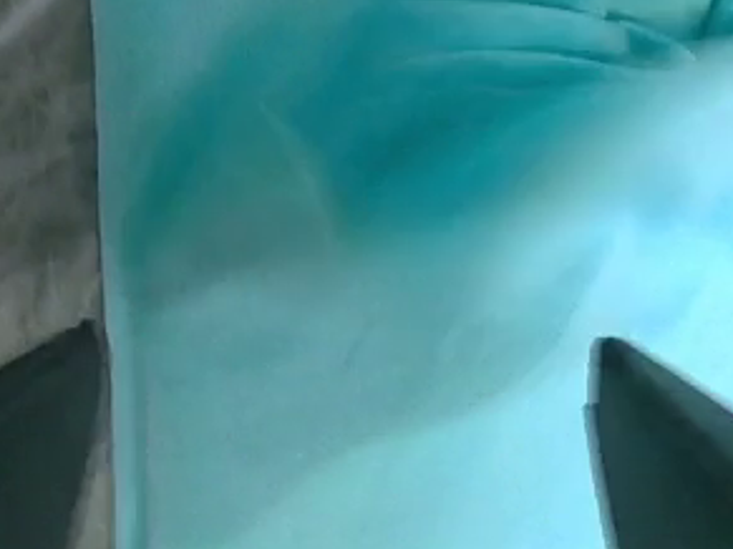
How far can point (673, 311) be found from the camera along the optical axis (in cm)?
24.2

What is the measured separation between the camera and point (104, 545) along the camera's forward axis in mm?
206

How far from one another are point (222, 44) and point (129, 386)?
65 mm

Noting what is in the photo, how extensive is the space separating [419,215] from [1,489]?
9.7cm

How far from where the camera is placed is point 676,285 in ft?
0.78

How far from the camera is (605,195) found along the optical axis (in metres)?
0.21

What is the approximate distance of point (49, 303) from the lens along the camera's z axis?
17.1 cm

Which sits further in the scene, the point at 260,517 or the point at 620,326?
the point at 620,326

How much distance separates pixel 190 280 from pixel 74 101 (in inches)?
1.48

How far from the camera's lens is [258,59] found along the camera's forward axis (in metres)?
0.16

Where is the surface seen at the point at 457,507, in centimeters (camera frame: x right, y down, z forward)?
(2.1, 5.4, 23.3)

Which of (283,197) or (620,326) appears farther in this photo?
(620,326)

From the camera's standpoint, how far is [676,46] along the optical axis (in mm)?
207

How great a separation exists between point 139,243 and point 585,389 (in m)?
0.12

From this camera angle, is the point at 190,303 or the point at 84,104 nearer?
the point at 84,104

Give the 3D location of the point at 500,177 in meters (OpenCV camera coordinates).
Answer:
(0.026, -0.019, 0.191)

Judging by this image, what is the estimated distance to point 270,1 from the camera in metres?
0.16

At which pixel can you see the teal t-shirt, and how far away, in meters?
(439,132), 0.184 meters
